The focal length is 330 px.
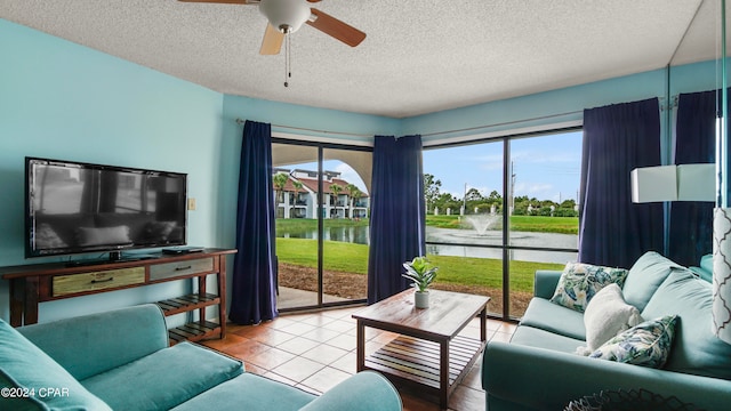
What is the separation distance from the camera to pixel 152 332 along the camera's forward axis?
176 centimetres

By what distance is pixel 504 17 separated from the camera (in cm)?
212

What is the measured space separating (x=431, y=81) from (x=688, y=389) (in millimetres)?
2801

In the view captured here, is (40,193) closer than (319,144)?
Yes

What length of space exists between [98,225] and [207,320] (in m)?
1.50

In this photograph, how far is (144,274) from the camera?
2521 mm

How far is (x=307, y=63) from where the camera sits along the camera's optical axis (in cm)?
280

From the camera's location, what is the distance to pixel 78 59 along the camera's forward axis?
250 cm

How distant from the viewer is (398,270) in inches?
162

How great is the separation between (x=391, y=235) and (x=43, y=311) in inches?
126

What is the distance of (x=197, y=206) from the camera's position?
10.9ft

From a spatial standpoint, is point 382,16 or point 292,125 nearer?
point 382,16

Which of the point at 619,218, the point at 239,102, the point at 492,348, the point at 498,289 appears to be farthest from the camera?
the point at 498,289

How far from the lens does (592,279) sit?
256cm

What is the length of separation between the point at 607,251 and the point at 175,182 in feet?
12.8

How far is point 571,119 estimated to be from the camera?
328 centimetres

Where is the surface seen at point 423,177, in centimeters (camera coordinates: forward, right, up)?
(415, 73, 35)

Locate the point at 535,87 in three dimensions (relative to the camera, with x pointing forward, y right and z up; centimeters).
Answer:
(331, 171, 119)

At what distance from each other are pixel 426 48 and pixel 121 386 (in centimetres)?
273

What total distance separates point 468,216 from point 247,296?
9.44ft

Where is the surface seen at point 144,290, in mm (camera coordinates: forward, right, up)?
(2918, -1965, -756)

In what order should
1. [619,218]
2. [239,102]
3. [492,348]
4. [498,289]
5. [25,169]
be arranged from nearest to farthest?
[492,348], [25,169], [619,218], [239,102], [498,289]

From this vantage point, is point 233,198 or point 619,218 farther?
point 233,198
